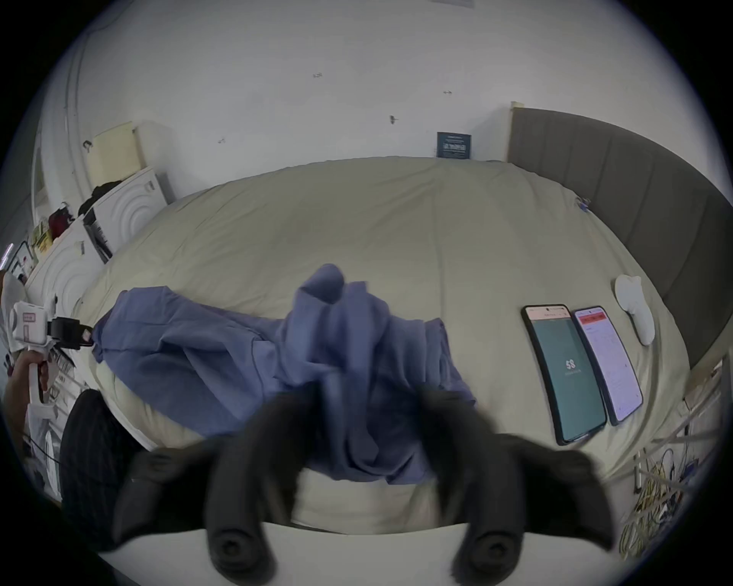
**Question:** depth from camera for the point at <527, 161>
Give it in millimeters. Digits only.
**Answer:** 608

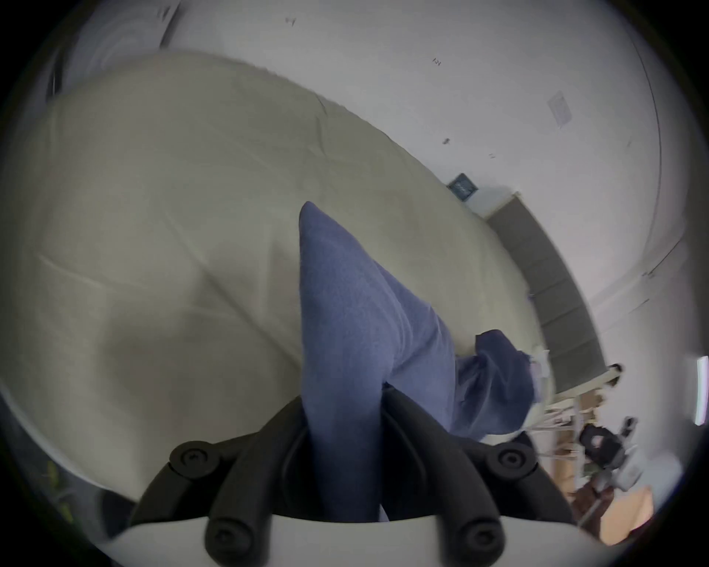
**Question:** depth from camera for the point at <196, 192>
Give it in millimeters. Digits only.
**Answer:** 143

